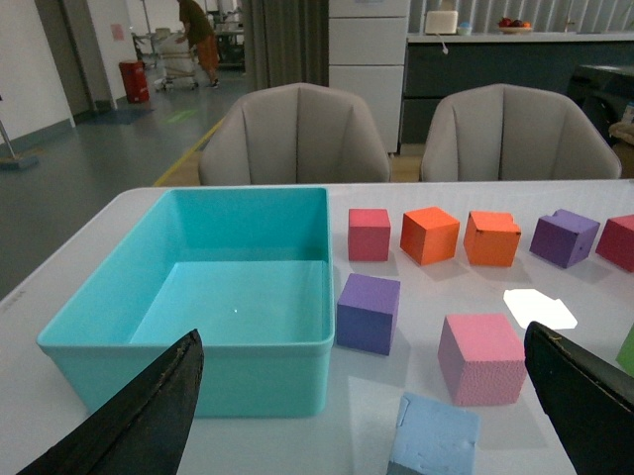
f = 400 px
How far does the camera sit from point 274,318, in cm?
48.6 centimetres, roughly.
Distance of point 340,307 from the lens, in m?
It's roughly 0.404 metres from the lens.
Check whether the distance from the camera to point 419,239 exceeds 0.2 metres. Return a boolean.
True
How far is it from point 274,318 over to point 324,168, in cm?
Close to 63.6 centimetres.
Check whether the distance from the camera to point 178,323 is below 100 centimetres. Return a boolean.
True
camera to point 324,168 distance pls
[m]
About 1.047 metres from the camera.
